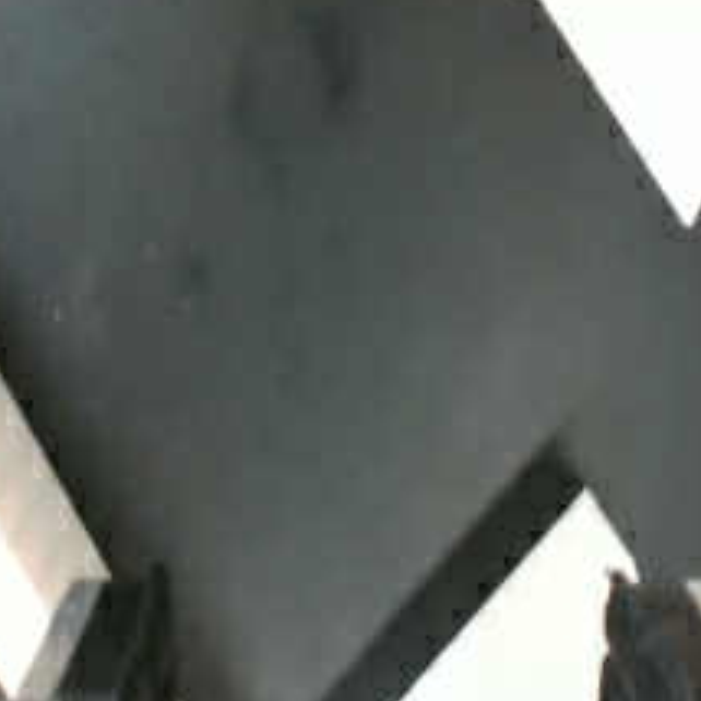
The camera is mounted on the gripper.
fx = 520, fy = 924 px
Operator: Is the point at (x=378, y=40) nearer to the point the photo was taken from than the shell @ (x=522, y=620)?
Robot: Yes
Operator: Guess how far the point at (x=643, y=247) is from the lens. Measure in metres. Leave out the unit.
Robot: 0.181
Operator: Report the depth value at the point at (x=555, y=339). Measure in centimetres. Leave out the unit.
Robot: 18.4
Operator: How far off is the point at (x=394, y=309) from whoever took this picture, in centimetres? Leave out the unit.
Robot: 17.9
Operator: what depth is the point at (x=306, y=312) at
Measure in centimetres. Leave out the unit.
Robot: 17.7
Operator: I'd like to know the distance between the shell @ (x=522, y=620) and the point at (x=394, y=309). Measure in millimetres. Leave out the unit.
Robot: 84
